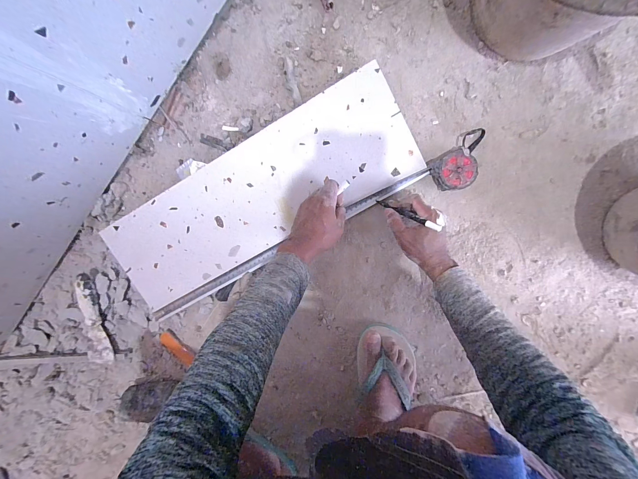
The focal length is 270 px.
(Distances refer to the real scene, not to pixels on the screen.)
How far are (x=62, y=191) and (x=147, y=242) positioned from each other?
15.4 centimetres

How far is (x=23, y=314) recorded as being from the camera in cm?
60.2

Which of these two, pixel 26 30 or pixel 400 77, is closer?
pixel 26 30

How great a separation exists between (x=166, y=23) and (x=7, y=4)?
0.189m

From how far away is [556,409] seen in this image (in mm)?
290

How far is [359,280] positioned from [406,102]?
0.339 metres

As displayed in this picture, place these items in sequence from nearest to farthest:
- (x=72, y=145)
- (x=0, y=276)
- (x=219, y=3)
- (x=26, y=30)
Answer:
(x=26, y=30) → (x=72, y=145) → (x=219, y=3) → (x=0, y=276)

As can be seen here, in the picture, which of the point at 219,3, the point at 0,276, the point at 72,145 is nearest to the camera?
the point at 72,145

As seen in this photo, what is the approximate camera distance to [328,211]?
1.365 feet

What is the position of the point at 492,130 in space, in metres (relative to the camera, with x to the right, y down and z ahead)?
(0.306, -0.193, 0.478)

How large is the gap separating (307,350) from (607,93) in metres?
0.707

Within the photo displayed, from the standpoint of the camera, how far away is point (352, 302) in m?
0.540

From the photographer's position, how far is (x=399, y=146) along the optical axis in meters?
0.473

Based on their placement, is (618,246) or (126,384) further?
(126,384)

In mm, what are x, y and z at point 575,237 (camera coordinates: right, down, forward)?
(456, -3, 481)

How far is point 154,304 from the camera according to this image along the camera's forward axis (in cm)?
54.9

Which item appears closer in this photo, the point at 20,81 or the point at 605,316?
the point at 20,81

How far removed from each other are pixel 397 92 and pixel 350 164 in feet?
0.500

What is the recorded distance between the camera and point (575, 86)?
45.7 centimetres

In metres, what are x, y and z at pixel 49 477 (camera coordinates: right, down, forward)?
(-0.633, 0.557, 0.633)

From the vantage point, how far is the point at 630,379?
1.664ft

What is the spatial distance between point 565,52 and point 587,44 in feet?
0.115

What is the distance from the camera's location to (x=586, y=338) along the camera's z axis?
50.3 centimetres
